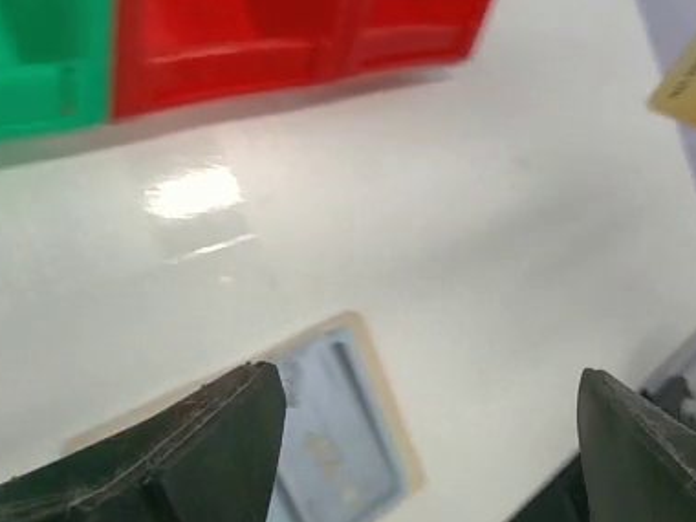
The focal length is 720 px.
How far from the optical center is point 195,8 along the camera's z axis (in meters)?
0.36

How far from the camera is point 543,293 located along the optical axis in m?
0.49

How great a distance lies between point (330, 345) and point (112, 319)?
10.7 centimetres

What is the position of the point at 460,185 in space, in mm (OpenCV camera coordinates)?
(74, -49, 465)

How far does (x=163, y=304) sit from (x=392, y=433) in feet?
0.46

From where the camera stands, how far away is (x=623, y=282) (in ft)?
1.86

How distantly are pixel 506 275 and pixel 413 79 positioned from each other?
5.55 inches

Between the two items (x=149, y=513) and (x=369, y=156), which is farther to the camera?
(x=369, y=156)

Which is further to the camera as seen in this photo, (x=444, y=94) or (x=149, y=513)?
(x=444, y=94)

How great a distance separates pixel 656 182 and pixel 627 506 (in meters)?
0.60

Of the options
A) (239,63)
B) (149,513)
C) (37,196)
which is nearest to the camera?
(149,513)

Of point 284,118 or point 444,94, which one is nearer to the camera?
point 284,118

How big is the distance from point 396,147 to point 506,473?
21.3 centimetres

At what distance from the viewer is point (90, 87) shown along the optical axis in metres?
0.28

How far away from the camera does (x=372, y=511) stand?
14.33 inches

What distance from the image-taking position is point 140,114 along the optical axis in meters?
0.31

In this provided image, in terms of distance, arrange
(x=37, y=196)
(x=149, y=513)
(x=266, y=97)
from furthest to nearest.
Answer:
(x=266, y=97)
(x=37, y=196)
(x=149, y=513)

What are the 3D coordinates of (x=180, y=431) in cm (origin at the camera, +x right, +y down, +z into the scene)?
(-2.4, 2.4, 10.5)

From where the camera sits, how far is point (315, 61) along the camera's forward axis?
358 mm

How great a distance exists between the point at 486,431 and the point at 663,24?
1.635 feet

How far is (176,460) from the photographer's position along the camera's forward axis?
9.6 cm

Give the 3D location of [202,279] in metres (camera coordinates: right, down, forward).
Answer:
(-0.065, 0.009, 0.340)

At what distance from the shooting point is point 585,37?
603 mm
